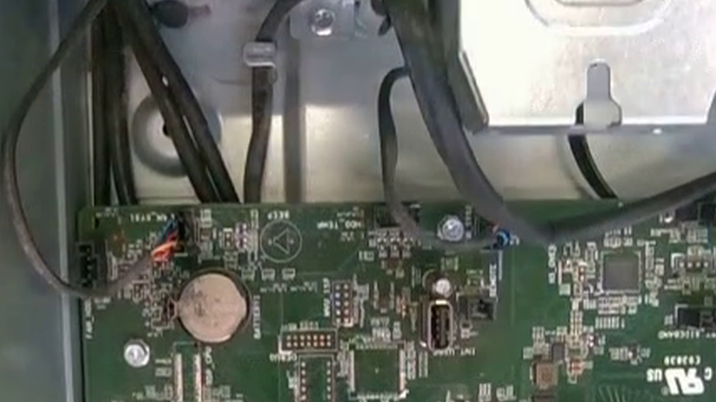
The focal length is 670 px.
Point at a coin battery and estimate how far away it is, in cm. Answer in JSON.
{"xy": [210, 305], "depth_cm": 19.6}
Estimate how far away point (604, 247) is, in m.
0.202
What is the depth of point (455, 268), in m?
0.202
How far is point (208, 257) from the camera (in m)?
0.201
